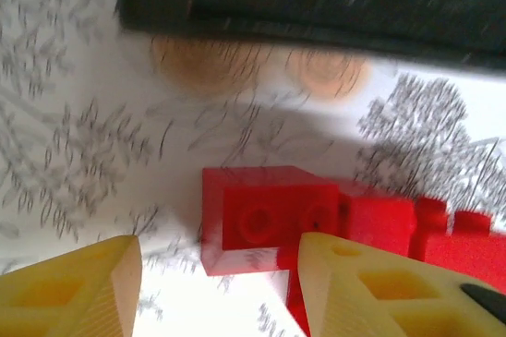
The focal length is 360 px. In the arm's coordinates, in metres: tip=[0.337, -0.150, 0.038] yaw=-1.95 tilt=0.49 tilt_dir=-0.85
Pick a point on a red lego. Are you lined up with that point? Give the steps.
Red lego: pixel (271, 220)
Where the gripper would land: (220, 250)
Gap right in the image ≈ 0.013 m
Gap up in the image ≈ 0.007 m
Image right, in the arm's axes = (cos(yaw), sin(yaw)) = (cos(-1.95), sin(-1.95)) = (-0.370, -0.929)
Image up, in the arm's axes = (-sin(yaw), cos(yaw)) = (0.929, -0.370)
Move = gap right × image right + gap up × image up = 0.013 × (-0.370, -0.929) + 0.007 × (0.929, -0.370) = (0.002, -0.015) m
New position = tip + move = (0.337, -0.150) + (0.002, -0.015) = (0.339, -0.165) m
Length of the move = √(0.002² + (-0.015)²) = 0.015 m
Lined up (within 0.02 m)? 0.015 < 0.02, so yes
